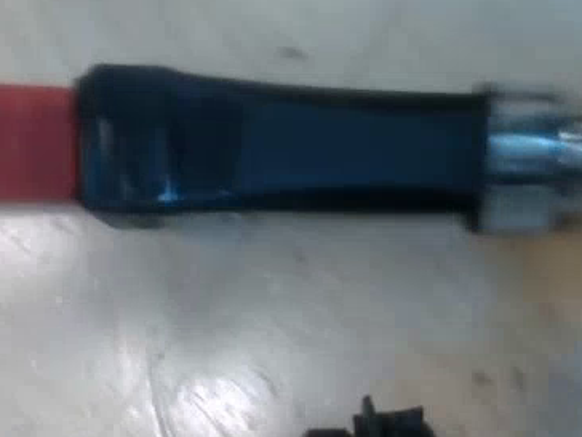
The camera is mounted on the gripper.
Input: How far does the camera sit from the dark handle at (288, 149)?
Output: Roughly 0.163 meters.
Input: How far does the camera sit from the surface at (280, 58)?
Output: Roughly 0.192 meters.
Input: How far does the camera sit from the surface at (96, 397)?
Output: Roughly 0.198 meters.
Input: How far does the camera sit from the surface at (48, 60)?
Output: Roughly 0.203 meters.
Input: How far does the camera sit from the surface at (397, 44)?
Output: Roughly 0.187 meters.
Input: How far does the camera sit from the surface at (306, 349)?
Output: Roughly 0.188 meters.
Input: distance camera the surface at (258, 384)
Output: Estimated at 0.190 meters.
